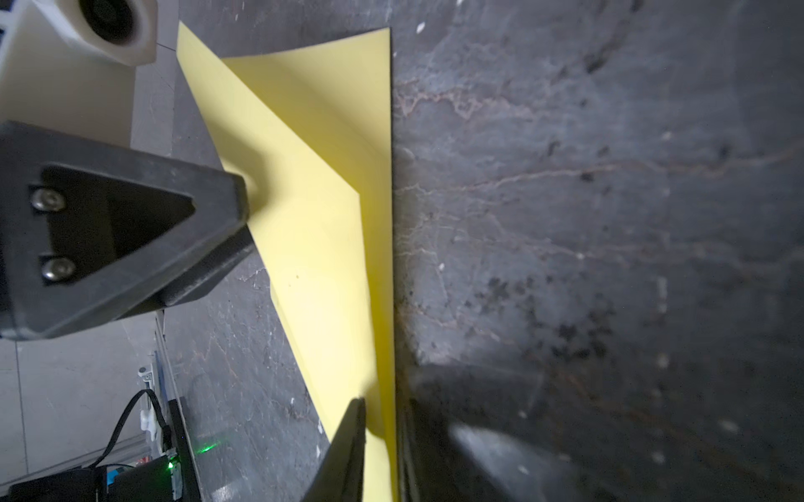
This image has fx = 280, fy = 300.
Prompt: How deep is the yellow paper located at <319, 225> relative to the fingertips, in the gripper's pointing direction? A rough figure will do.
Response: Around 4 centimetres

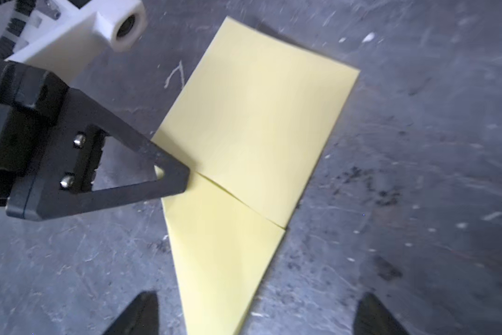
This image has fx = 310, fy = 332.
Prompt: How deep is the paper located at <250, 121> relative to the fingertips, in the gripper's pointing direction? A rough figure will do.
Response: Around 13 centimetres

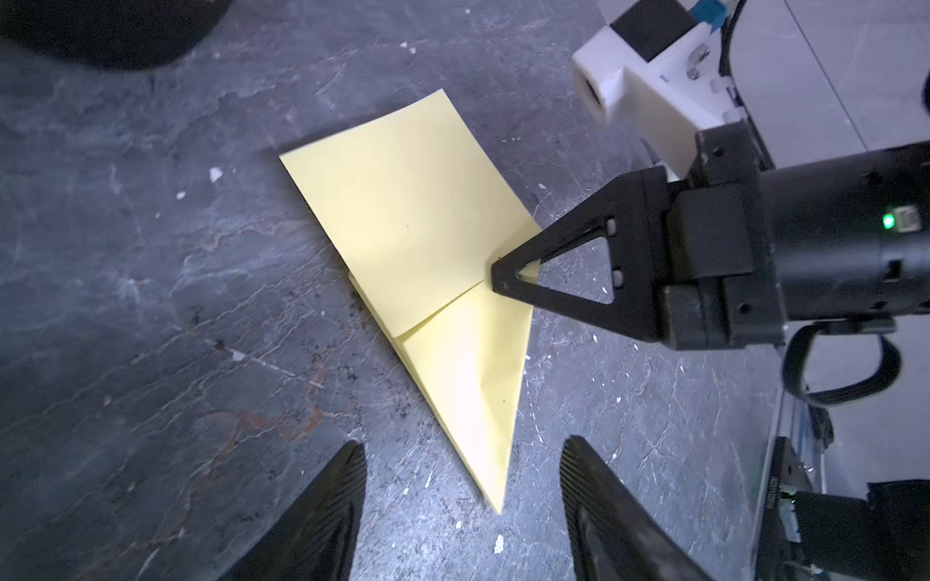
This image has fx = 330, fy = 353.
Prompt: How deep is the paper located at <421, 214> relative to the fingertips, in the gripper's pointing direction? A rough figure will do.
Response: Around 12 centimetres

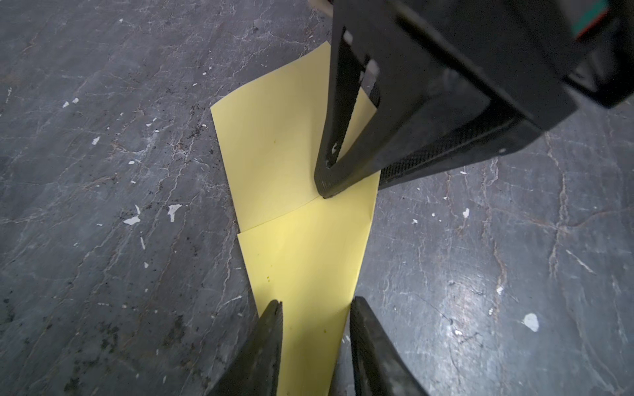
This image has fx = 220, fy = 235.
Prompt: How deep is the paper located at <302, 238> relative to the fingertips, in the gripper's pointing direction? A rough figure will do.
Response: Around 4 centimetres

